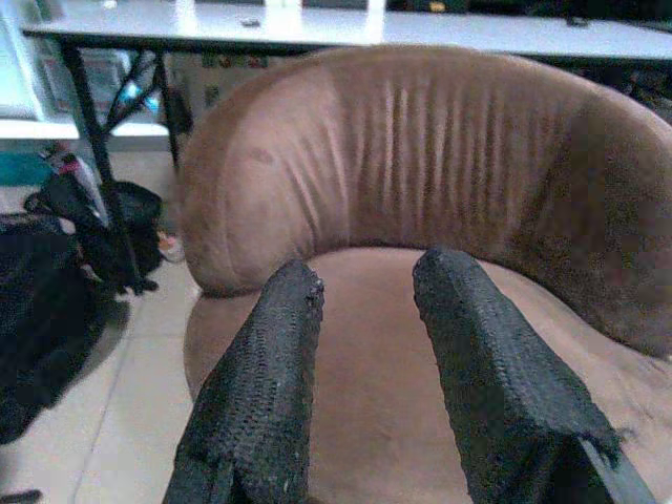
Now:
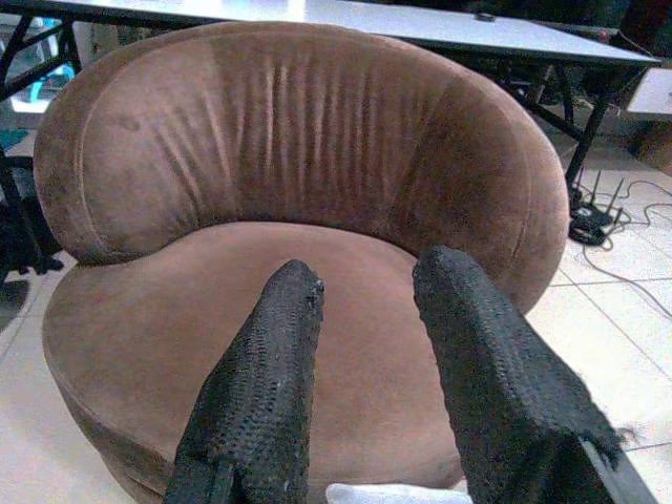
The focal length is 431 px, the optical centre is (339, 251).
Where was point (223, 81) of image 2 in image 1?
[344, 108]
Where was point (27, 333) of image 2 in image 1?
[134, 355]
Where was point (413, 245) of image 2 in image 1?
[538, 271]
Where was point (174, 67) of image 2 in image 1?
[299, 97]
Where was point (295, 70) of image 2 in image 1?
[415, 94]
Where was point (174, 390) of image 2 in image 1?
[338, 436]
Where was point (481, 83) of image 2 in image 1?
[622, 101]
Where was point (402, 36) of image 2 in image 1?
[519, 52]
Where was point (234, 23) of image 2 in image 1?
[348, 49]
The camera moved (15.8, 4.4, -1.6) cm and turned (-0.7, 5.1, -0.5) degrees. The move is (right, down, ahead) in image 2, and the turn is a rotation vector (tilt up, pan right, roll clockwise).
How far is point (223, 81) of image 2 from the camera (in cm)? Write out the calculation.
Match in image 1: (344, 108)
Lens distortion: small
Corrected for the turn = (344, 108) rotated by (0.7, -5.1, 0.5) degrees = (307, 102)
Parallax in x = 307 - 223 = 84 px
Pixels from centre = 307 - 339 = -32 px
Depth = (focal length · move right - pixels from centre · move ahead) / parallax = (431 · 15.8 - (-32) · (-1.6)) / 84 = (6809.8 - 51.2) / 84 = 6758.6 / 84 = 80.5 cm
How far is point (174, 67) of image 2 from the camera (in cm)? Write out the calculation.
Match in image 1: (299, 97)
Lens distortion: small
Corrected for the turn = (299, 97) rotated by (0.7, -5.1, 0.5) degrees = (261, 89)
Parallax in x = 261 - 174 = 87 px
Pixels from centre = 261 - 339 = -78 px
Depth = (focal length · move right - pixels from centre · move ahead) / parallax = (431 · 15.8 - (-78) · (-1.6)) / 87 = (6809.8 - 124.8) / 87 = 6685 / 87 = 76.8 cm
